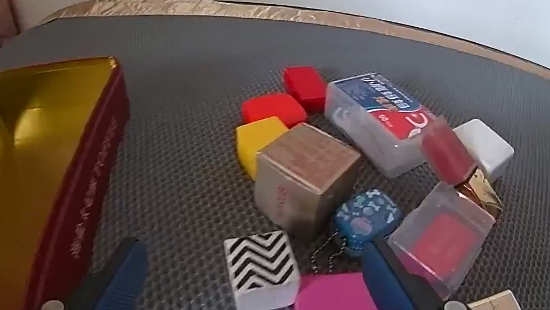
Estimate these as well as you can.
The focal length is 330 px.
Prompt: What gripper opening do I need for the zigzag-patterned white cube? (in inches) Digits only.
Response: 1.4

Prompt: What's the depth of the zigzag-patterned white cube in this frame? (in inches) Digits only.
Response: 6.5

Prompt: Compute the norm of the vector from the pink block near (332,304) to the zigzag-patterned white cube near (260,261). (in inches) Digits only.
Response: 1.8

